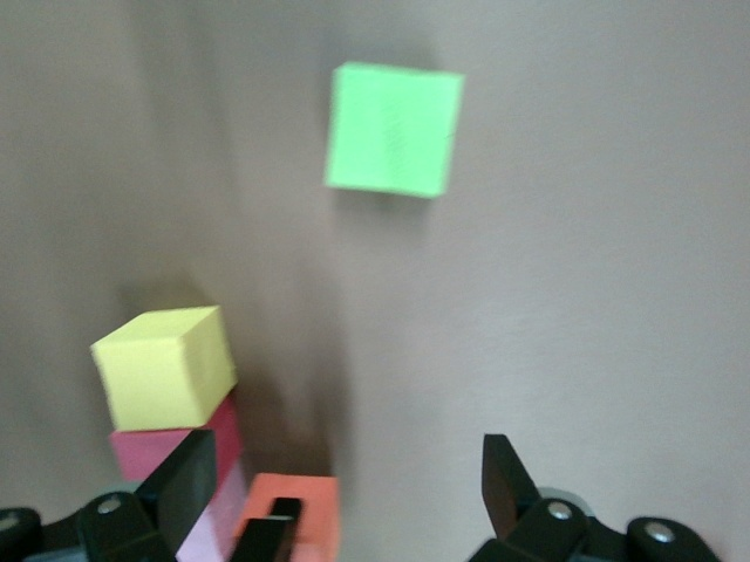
For someone standing across from the camera and looking straight back at it, is the green block located at 394,116 to the left or right of the pink block located at 142,451? Format: JSON
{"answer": "left"}
Which object has less sideways clearance from the picture's right border, the green block located at 394,116 or the pink block located at 142,451? Format: JSON
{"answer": "the green block"}
Plotting raw top-origin pixel (x, y) centers on a standard y-up chart, which point sits nearer the chart's top, the green block located at 394,116 or the pink block located at 142,451? Format: JSON
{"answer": "the pink block"}
